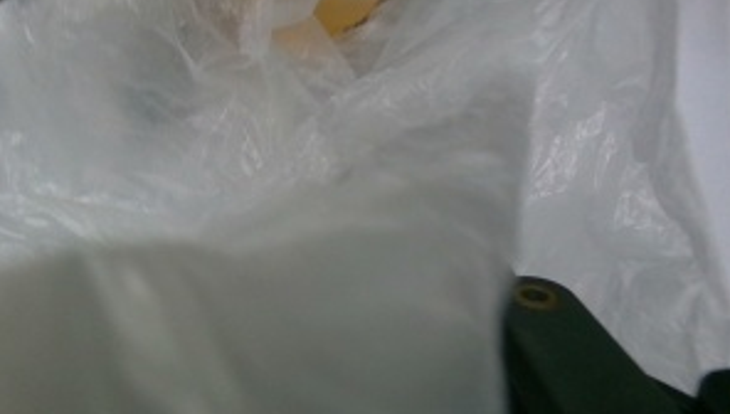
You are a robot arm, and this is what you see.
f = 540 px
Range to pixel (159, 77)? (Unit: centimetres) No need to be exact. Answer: It's about 14 cm away.
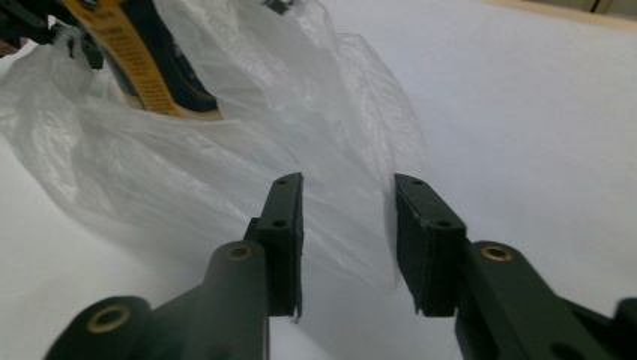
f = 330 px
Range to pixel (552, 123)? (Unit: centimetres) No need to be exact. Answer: It's about 22 cm away.
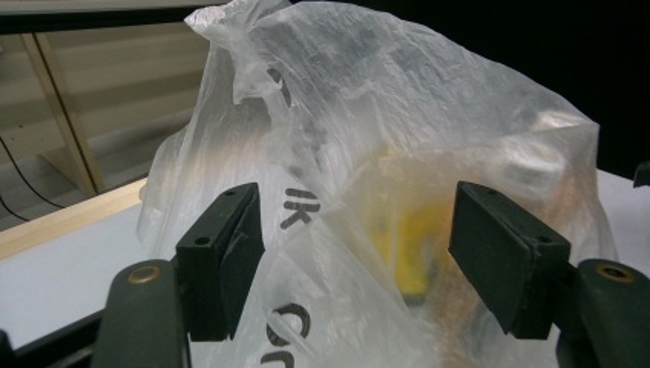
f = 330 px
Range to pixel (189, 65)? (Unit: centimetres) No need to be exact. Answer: It's about 151 cm away.
